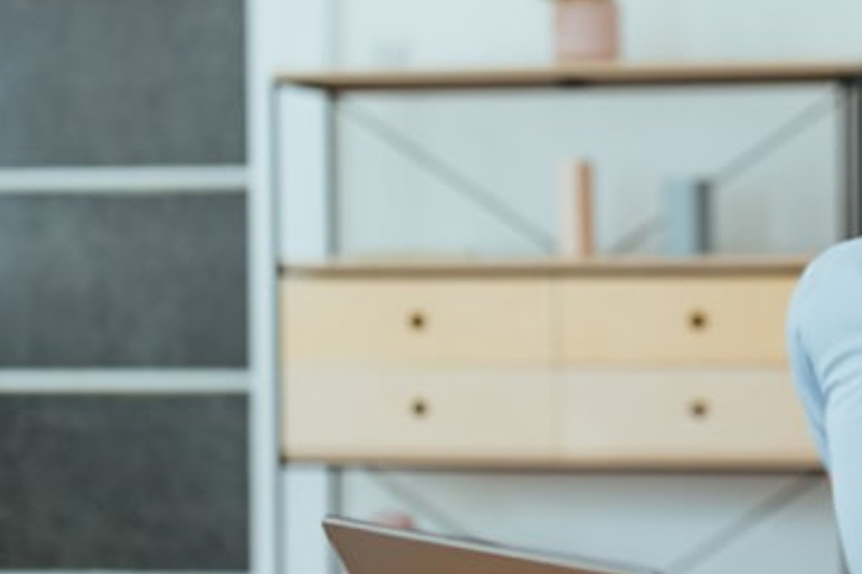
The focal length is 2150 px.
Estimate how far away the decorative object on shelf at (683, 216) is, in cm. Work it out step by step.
Opposite edges: (687, 176), (687, 256)
True span ≈ 14.6 cm
Span in pixels = 256 - 176 = 80 px
Depth = focal length · true span / span in pixels = 2150 · 14.6 / 80 = 392.4 cm
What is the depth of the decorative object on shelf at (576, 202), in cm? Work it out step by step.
Opposite edges: (579, 156), (579, 260)
True span ≈ 18.8 cm
Span in pixels = 260 - 156 = 104 px
Depth = focal length · true span / span in pixels = 2150 · 18.8 / 104 = 388.7 cm
